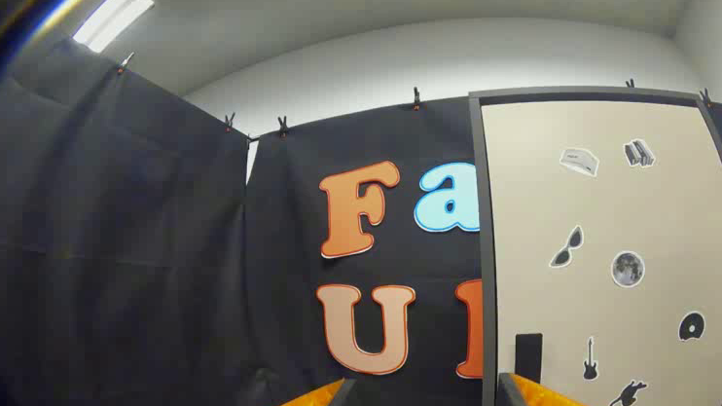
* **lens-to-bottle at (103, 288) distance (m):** Not in view
* **depth reading for the white wall at (427, 59) (m):** 1.61
* **the surface at (436, 304) camera distance (m):** 0.74
* **depth reading for the surface at (260, 197) (m):** 1.10
